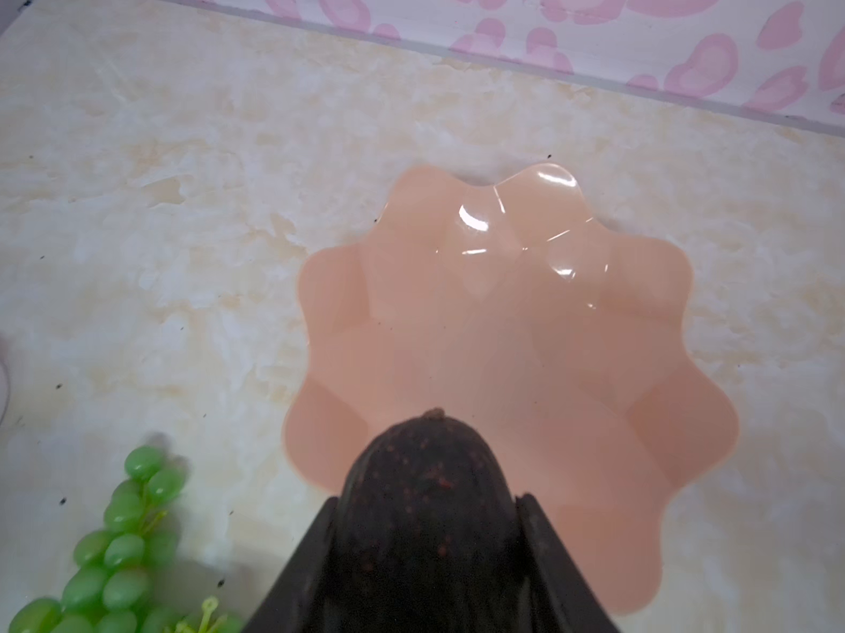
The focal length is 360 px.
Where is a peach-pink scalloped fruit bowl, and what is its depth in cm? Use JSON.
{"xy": [498, 312], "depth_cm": 27.1}
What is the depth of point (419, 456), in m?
0.078
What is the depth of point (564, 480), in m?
0.220
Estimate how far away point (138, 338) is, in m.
0.273
